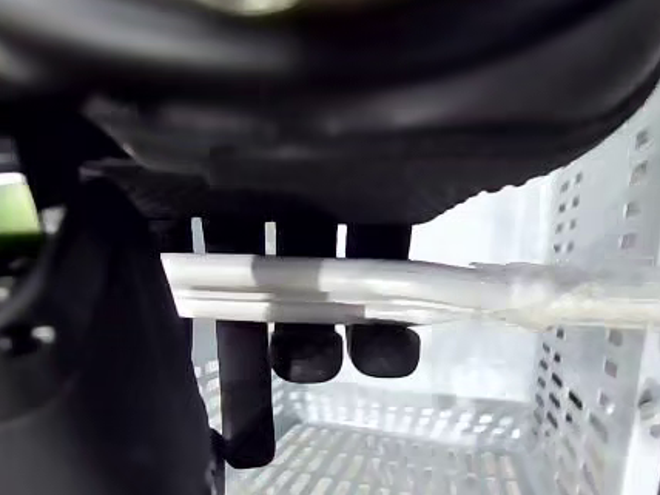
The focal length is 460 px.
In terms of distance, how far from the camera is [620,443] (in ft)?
0.629

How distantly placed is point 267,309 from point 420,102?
6.7 centimetres

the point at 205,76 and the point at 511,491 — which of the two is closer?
the point at 205,76

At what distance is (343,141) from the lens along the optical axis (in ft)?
0.172

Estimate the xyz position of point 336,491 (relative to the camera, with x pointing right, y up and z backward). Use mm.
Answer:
(5, -161, -293)

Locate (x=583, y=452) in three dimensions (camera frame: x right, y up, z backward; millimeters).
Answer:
(127, -103, -229)

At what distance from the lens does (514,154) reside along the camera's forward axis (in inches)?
2.48

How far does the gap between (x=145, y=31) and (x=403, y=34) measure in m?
0.022

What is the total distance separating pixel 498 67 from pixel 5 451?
6.2cm

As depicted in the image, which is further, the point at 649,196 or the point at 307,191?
the point at 649,196

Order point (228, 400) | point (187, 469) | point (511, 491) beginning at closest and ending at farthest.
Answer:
point (187, 469)
point (228, 400)
point (511, 491)

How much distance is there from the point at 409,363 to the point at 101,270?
9.8cm

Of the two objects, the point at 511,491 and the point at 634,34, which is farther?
the point at 511,491

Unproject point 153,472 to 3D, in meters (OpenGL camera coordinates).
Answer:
(-0.023, -0.029, -0.057)

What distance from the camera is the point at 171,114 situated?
0.159 feet

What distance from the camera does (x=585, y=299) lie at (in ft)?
0.318

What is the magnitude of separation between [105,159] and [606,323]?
0.324ft

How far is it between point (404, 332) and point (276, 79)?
0.095 m

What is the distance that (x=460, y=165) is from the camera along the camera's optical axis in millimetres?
63

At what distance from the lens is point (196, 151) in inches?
2.09

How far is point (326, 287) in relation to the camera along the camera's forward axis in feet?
0.317

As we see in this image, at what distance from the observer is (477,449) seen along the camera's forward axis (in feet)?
1.108

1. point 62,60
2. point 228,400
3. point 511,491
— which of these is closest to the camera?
point 62,60
